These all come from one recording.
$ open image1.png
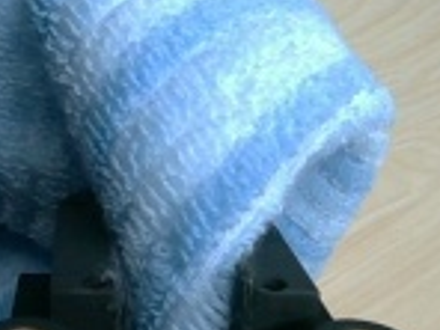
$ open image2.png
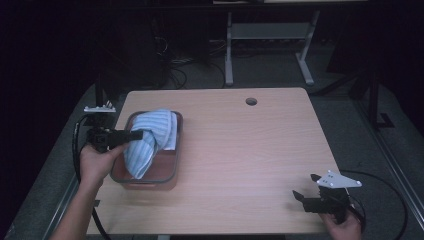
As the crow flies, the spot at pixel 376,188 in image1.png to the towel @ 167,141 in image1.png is 32.5 centimeters.
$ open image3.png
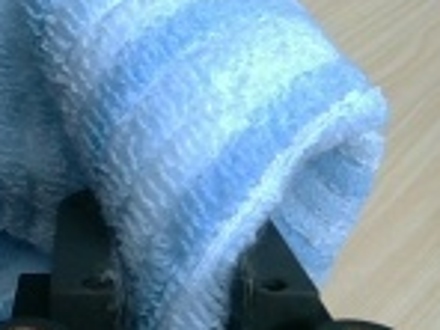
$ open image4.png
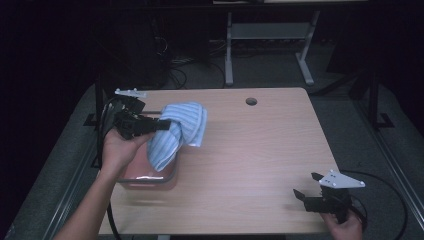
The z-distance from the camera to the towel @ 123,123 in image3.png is 8.9 centimeters.
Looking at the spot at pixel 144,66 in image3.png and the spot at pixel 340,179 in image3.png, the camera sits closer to the spot at pixel 144,66 in image3.png.
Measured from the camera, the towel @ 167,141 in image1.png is 8.7 centimeters away.
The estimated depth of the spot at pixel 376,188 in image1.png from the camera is 39.8 centimeters.
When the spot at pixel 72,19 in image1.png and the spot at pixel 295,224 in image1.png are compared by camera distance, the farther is the spot at pixel 295,224 in image1.png.
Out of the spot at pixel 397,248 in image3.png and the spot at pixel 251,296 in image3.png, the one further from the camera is the spot at pixel 397,248 in image3.png.
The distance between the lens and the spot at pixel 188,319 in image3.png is 8.2 centimeters.
